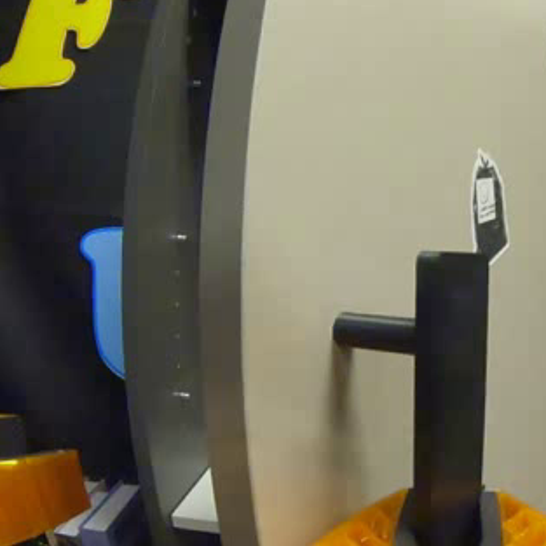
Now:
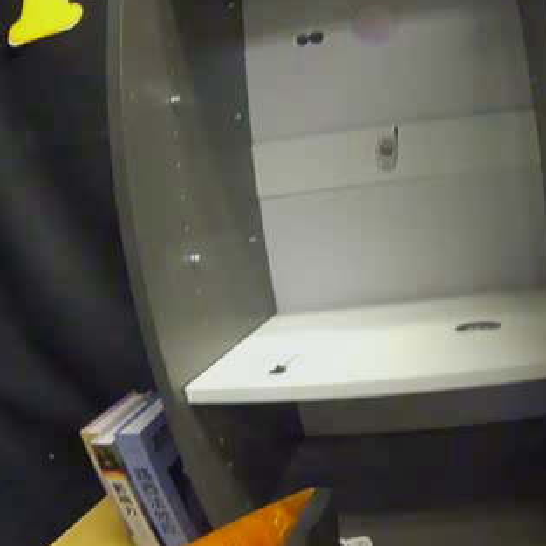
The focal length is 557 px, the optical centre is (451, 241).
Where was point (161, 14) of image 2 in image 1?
[178, 146]
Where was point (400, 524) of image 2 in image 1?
out of view
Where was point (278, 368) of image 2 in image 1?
hidden
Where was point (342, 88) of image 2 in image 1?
hidden
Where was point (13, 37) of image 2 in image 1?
[0, 79]
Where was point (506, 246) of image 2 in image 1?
hidden
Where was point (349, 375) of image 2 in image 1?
hidden
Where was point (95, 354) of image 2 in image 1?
[40, 424]
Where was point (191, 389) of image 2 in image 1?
[176, 515]
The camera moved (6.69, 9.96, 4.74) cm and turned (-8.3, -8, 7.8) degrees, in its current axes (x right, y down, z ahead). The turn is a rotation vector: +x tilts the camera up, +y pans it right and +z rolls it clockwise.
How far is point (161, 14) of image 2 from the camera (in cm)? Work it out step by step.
Match in image 1: (178, 146)
Lens distortion: too large to triangulate
Depth by eye ~ 41.8 cm
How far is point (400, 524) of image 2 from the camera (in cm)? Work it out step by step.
Match in image 1: out of view, so can't triangulate
Depth by eye ~ 49.5 cm
